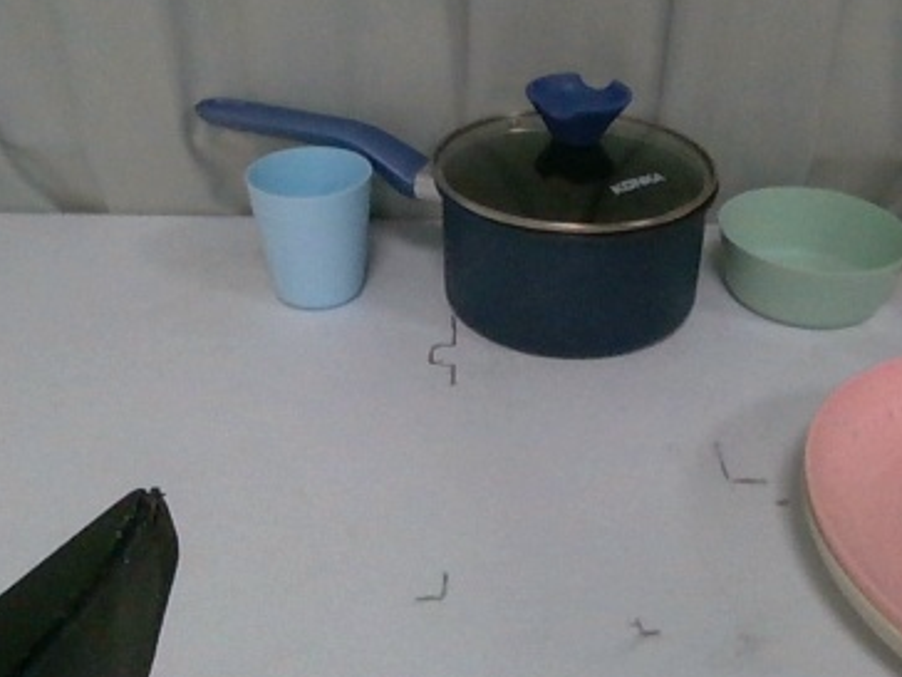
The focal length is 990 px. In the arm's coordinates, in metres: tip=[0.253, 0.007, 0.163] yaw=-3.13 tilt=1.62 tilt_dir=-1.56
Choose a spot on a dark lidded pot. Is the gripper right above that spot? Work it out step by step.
Dark lidded pot: at (571, 241)
Spot straight below the gripper: below the picture
Offset right in the picture ≈ 0.051 m
Offset up in the picture ≈ 0.401 m
Picture right, in the arm's axes = (cos(yaw), sin(yaw)) = (cos(-3.13), sin(-3.13)) = (-1.000, -0.012)
Picture up, in the arm's axes = (-sin(yaw), cos(yaw)) = (0.012, -1.000)
Move = offset right × picture right + offset up × picture up = 0.051 × (-1.000, -0.012) + 0.401 × (0.012, -1.000) = (-0.046, -0.402) m
Target = tip + move = (0.253, 0.007) + (-0.046, -0.402) = (0.207, -0.395) m
Length of the move = √((-0.046)² + (-0.402)²) = 0.405 m
Lined up (within 0.02 m)? 0.405 ≥ 0.02, so no
